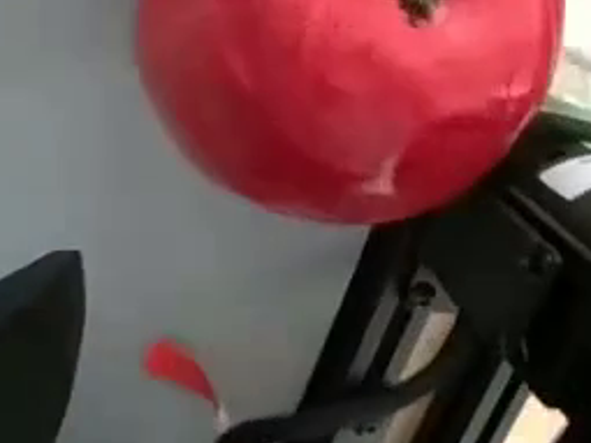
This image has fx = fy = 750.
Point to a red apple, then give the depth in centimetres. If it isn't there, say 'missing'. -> (351,8), 11.2 centimeters
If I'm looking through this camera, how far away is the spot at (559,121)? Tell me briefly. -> The spot at (559,121) sits 19.6 centimeters from the camera.
